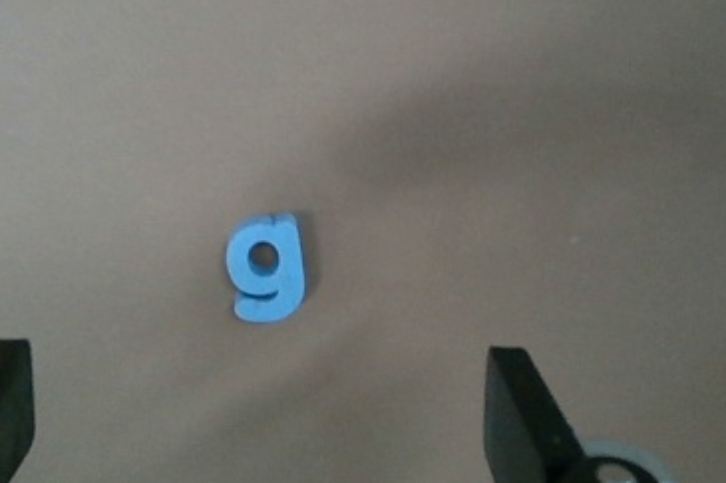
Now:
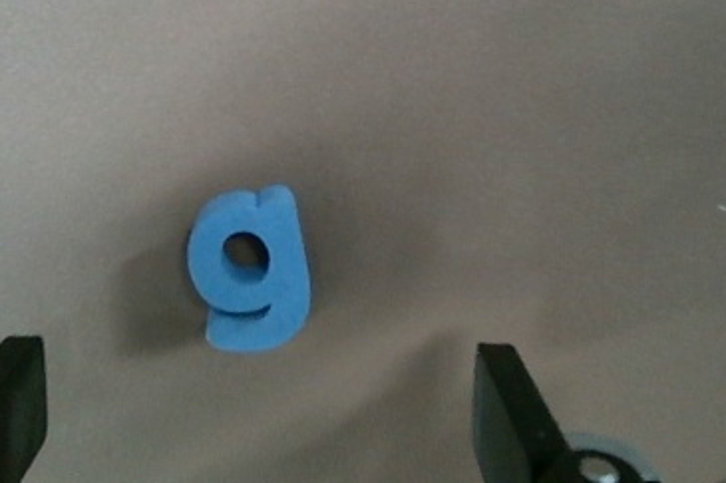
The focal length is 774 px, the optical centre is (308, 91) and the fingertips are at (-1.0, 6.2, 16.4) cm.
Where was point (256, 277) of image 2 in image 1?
[270, 272]
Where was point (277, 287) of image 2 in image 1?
[283, 279]
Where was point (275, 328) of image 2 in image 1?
[280, 307]
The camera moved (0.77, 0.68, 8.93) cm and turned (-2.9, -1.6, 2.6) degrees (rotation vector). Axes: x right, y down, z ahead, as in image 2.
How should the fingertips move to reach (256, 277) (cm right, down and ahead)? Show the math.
Match in image 1: (270, 272)
Lens distortion: small
With the camera's turn undone = (270, 272) rotated by (2.9, 1.6, -2.6) degrees = (299, 232)
Parallax in y = 232 − 277 = -45 px
Pixels from centre = 232 − 91 = 141 px
Depth = (focal length × move down − pixels from centre × move ahead) / parallax = (774 × 0.68 − 141 × 8.93) / (-45) = (526.32 − 1259.13) / (-45) = -732.81 / (-45) = 16.3 cm
Right of the camera = (x − centre x) × depth / focal length = (256 − 308) × 16.3 / 774 = -1.1 cm
Down from the camera = (y − centre y) × depth / focal length = (277 − 91) × 16.3 / 774 = 3.9 cm
Offset = (right, down, depth) − fingertips = (-1.1, 3.9, 16.3) − (-1.0, 6.2, 16.4) = (-0.1, -2.3, -0.1) cm
Would the fingertips close on that exact spot? no
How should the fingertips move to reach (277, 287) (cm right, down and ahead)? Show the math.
Match in image 1: (283, 279)
Lens distortion: small
With the camera's turn undone = (283, 279) rotated by (2.9, 1.6, -2.6) degrees = (312, 238)
Parallax in y = 238 − 287 = -49 px
Pixels from centre = 238 − 91 = 147 px
Depth = (focal length × move down − pixels from centre × move ahead) / parallax = (774 × 0.68 − 147 × 8.93) / (-49) = (526.32 − 1312.71) / (-49) = -786.39 / (-49) = 16.0 cm
Right of the camera = (x − centre x) × depth / focal length = (277 − 308) × 16.0 / 774 = -0.6 cm
Down from the camera = (y − centre y) × depth / focal length = (287 − 91) × 16.0 / 774 = 4.1 cm
Offset = (right, down, depth) − fingertips = (-0.6, 4.1, 16.0) − (-1.0, 6.2, 16.4) = (0.4, -2.1, -0.4) cm
Would the fingertips close on that exact spot? no
